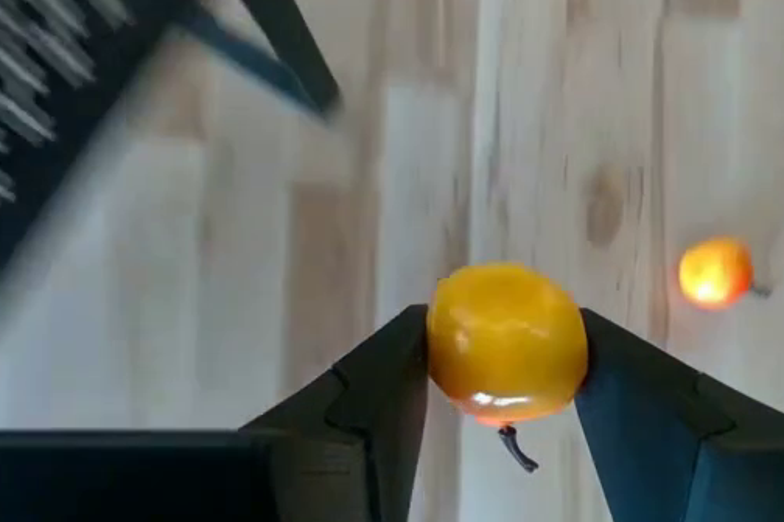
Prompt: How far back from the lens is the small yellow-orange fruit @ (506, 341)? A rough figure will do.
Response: 9 centimetres.

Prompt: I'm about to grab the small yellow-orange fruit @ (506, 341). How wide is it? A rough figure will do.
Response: 3 centimetres.

